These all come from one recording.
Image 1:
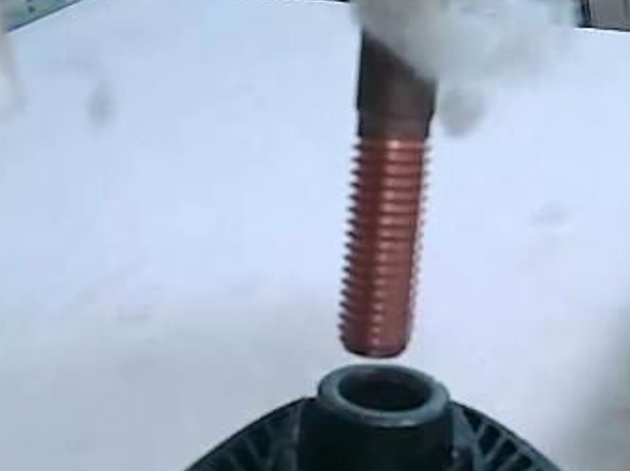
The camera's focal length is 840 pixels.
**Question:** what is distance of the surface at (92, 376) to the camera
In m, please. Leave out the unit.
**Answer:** 0.255

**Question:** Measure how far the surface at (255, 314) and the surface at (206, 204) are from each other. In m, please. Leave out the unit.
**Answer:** 0.089

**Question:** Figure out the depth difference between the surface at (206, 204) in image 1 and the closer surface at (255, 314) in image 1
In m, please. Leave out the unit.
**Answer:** 0.077

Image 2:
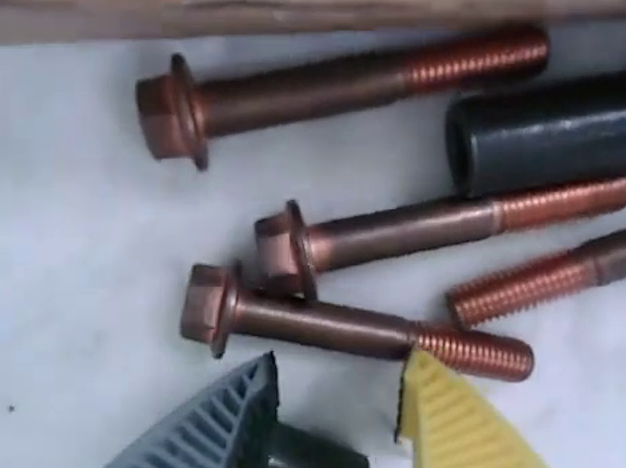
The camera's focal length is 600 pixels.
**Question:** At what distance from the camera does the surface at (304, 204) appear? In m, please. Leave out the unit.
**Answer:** 0.133

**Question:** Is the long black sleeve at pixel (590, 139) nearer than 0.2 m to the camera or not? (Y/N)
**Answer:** Y.

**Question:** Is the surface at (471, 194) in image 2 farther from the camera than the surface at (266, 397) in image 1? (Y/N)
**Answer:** N.

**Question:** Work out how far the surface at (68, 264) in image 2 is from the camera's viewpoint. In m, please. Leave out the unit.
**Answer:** 0.133

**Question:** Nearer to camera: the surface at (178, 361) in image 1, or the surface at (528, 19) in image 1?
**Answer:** surface at (528, 19) in image 1

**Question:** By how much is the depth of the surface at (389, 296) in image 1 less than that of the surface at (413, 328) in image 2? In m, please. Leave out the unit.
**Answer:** 0.036

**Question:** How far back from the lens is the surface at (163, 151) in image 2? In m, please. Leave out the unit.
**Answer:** 0.123

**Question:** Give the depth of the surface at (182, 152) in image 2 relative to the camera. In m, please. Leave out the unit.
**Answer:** 0.122

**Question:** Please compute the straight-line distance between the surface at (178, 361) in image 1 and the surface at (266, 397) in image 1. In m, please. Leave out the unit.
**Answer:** 0.035

